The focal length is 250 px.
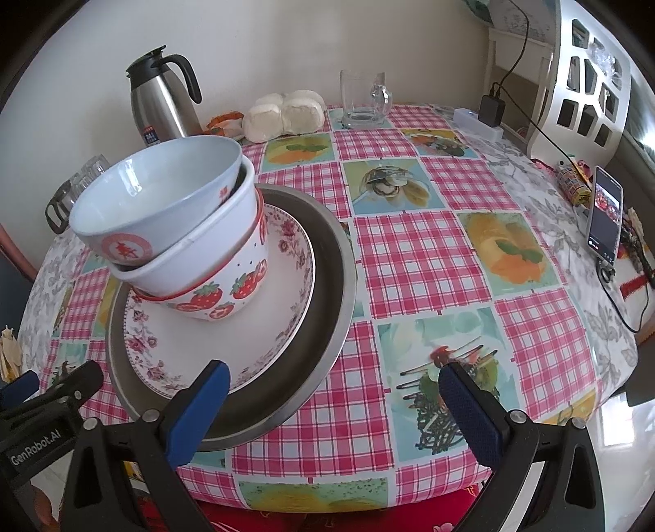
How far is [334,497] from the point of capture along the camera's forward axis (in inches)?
5.38

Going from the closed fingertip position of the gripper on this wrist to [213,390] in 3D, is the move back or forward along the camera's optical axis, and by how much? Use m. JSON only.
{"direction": "back", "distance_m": 0.043}

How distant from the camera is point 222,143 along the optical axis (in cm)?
13.6

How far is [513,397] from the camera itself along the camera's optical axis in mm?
158

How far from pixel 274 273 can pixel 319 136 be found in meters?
0.318

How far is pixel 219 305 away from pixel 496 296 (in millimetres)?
242

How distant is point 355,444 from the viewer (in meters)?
0.157

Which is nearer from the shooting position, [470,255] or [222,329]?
[222,329]

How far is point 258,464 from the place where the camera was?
15.0cm

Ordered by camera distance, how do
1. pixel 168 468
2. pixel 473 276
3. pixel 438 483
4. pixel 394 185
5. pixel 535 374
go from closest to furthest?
pixel 168 468
pixel 438 483
pixel 535 374
pixel 473 276
pixel 394 185

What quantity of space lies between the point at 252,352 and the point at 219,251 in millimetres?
77

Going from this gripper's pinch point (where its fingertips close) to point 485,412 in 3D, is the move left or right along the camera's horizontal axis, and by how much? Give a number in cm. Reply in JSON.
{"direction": "right", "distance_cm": 5.0}

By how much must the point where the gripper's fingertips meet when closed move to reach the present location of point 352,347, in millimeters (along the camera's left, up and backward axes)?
(-16, -11, -70)

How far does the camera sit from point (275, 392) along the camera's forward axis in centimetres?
13.2

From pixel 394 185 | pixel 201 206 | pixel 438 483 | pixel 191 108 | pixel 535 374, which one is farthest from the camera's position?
pixel 191 108

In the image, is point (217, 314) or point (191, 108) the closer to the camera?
point (217, 314)

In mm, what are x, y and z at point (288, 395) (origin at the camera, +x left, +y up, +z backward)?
(24, -58, -127)

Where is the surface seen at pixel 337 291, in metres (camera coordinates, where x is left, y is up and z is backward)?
(-0.004, -0.002, -0.155)

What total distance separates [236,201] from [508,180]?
40.5 cm

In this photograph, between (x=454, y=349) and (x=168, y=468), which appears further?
(x=454, y=349)

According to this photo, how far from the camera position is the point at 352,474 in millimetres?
145

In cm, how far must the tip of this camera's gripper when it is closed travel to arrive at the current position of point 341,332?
1.7

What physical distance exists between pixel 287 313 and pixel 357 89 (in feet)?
1.320

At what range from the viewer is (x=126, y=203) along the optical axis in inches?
4.75

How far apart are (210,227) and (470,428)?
0.456ft

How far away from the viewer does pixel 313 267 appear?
0.166 m

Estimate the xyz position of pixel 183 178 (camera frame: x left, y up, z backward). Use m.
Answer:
(0.104, 0.077, -0.142)
